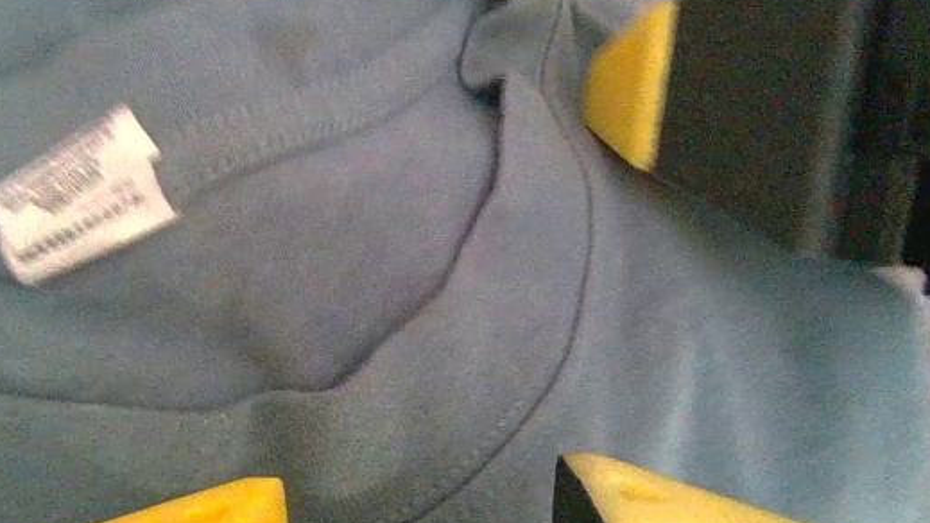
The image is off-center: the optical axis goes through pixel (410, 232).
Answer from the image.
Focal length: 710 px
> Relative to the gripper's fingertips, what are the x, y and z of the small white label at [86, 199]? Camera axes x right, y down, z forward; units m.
[-0.061, -0.041, 0.036]
